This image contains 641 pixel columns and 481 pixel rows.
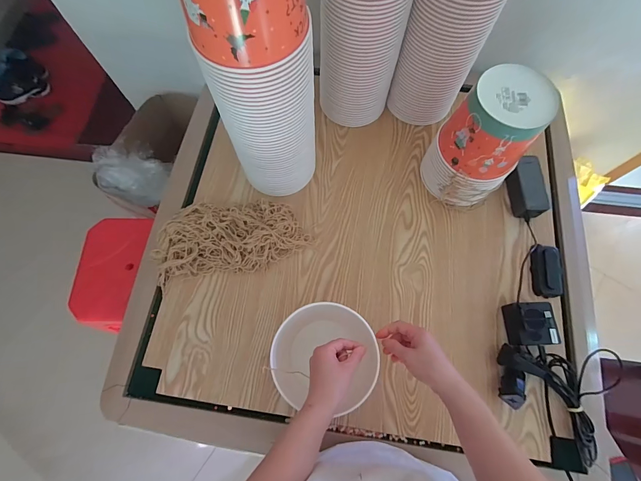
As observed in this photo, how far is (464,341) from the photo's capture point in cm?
60.9

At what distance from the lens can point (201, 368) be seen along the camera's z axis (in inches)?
23.30

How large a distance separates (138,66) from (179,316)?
94.4cm

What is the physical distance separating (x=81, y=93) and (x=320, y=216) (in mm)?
1984

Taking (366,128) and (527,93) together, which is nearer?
(527,93)

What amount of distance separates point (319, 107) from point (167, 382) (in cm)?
68.9

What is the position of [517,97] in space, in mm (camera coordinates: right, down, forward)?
(320, -233, 508)

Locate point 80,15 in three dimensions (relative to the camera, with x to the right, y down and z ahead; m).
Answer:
(-0.683, -0.641, 0.888)

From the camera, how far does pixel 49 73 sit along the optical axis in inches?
66.67

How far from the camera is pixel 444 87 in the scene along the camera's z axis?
0.669 meters

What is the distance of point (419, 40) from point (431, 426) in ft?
2.366

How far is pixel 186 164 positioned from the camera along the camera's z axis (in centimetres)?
74.6

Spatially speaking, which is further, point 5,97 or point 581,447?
point 5,97

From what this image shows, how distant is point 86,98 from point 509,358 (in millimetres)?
2418

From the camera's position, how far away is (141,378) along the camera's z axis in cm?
58.9

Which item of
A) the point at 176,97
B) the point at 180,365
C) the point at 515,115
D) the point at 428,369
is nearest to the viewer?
the point at 428,369

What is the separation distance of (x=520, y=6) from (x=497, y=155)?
1.204 metres

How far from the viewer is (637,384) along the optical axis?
0.909 metres

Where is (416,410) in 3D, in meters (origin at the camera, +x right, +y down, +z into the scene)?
(0.174, 0.309, 0.566)

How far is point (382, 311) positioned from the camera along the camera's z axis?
62.2 centimetres

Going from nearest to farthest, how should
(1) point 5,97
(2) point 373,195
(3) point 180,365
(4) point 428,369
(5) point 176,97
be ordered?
(4) point 428,369, (3) point 180,365, (2) point 373,195, (5) point 176,97, (1) point 5,97

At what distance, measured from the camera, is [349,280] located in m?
0.642

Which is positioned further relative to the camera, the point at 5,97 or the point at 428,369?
the point at 5,97
